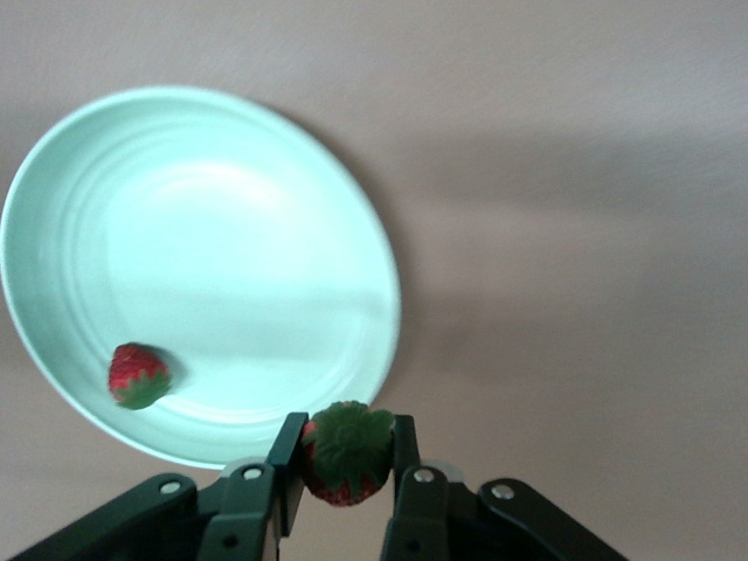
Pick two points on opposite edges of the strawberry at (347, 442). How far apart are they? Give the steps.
Actual span ≈ 3.1 cm
Edge pixels: (343, 506), (350, 401)
Span in the image = √((350 − 343)² + (506 − 401)²) = 105 px
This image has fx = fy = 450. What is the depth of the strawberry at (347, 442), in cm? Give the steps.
Distance = focal length × actual span / span in the image = 450 × 3.1 / 105 = 13.3 cm
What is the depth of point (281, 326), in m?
0.245
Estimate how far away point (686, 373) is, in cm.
24.1
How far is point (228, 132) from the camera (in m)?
0.206
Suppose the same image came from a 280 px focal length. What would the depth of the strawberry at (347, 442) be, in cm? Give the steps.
Distance = focal length × actual span / span in the image = 280 × 3.1 / 105 = 8.3 cm
